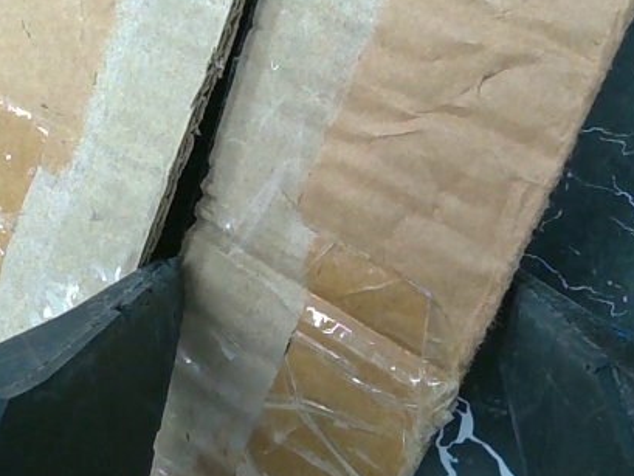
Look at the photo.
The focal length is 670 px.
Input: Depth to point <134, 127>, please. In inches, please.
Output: Approximately 5.3 in.
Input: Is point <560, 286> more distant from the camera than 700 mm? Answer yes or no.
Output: No.
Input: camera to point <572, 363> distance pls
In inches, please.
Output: Approximately 3.8 in.
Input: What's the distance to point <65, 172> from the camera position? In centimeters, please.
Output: Approximately 14.1 cm.
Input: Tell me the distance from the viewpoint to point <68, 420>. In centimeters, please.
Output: Approximately 9.2 cm.
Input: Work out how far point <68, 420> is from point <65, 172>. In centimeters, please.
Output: Approximately 6.4 cm.
